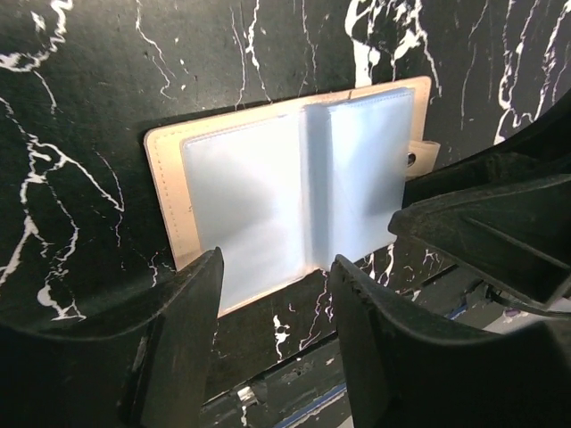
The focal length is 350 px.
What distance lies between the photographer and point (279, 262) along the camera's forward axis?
192 mm

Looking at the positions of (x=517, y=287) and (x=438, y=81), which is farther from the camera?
(x=438, y=81)

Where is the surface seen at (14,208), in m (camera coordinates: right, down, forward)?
(-0.095, -0.003, 0.124)

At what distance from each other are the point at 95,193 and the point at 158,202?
25mm

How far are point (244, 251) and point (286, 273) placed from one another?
3.5 cm

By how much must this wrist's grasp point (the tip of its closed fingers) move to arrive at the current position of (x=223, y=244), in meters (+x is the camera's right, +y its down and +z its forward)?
(-0.025, -0.005, 0.019)

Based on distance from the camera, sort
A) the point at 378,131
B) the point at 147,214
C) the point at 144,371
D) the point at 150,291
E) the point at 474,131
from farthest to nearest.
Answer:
the point at 474,131, the point at 378,131, the point at 147,214, the point at 150,291, the point at 144,371

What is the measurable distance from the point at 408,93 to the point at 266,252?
4.43 inches

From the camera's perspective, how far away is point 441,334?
0.216 ft

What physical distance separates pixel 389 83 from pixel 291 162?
7.3cm

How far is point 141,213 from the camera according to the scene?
149 mm

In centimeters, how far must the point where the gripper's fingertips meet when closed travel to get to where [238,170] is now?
4.4

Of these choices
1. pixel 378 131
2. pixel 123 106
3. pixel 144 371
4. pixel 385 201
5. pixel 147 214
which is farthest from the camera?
pixel 385 201

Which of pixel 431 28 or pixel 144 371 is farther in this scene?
pixel 431 28

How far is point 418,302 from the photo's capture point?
316 mm

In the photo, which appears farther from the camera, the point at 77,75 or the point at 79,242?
the point at 79,242

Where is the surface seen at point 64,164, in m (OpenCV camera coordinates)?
(-0.078, -0.019, 0.127)

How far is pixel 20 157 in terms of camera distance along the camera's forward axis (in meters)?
0.119

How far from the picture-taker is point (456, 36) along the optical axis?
0.202m

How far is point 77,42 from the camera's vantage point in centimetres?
11.4

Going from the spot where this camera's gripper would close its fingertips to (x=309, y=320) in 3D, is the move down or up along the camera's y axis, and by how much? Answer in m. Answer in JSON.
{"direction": "down", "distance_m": 0.052}

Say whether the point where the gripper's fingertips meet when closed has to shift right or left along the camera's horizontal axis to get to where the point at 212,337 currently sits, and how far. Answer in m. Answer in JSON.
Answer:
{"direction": "left", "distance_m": 0.023}

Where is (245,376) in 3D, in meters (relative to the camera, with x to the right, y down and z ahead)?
(-0.022, 0.105, 0.229)

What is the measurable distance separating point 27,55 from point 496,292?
423 mm

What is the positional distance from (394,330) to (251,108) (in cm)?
11.6

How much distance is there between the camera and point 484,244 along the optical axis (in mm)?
172

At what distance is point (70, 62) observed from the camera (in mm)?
116
